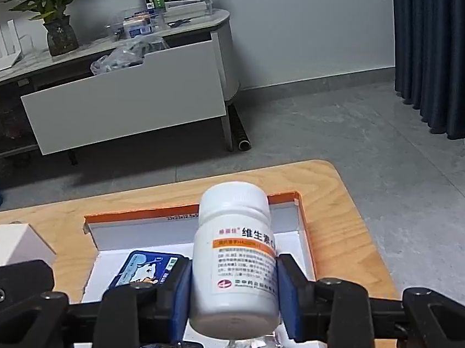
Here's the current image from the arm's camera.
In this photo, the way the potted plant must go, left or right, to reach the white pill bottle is right.
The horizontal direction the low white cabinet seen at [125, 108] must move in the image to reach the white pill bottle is right.
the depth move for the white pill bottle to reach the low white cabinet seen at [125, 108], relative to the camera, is farther
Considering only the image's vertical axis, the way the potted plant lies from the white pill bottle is up.
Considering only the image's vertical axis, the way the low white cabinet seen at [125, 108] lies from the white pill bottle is up.
